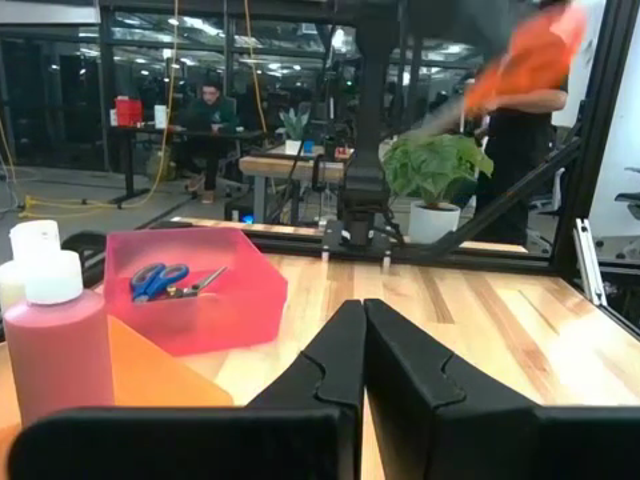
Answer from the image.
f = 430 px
Input: Estimate the distance from the camera to the surface at <262, 330>.
[a] 86.5 cm
[b] 47.3 cm
Output: b
Input: dist the surface at <514, 279> to the surface at <182, 222>?
[a] 7.1 cm
[b] 62.5 cm
[c] 30.2 cm
[d] 14.6 cm
Output: b
Input: Find the depth of the surface at <94, 323>.
[a] 41.9 cm
[b] 14.5 cm
[c] 71.2 cm
[d] 24.6 cm
Output: d
Input: Please tell me the depth of the surface at <388, 70> as seen from the camera.
[a] 67.2 cm
[b] 31.4 cm
Output: a
Input: Find the real distance, not the image one, between the surface at <403, 282> and the surface at <388, 70>.
[a] 33.2 cm
[b] 20.1 cm
[c] 12.2 cm
[d] 7.4 cm
Output: a
